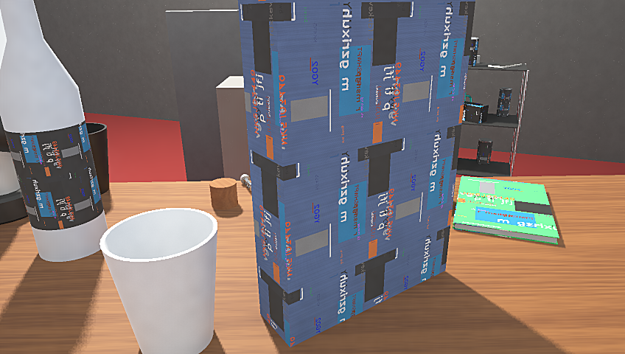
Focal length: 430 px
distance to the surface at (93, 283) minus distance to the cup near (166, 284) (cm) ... 14.0
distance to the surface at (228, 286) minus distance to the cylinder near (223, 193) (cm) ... -16.1
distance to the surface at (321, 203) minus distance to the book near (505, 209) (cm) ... -24.3
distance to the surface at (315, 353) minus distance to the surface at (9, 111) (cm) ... -7.6
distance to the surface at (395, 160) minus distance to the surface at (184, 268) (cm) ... 5.4
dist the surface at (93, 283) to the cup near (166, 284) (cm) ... 18.9
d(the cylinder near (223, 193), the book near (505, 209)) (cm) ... 38.0
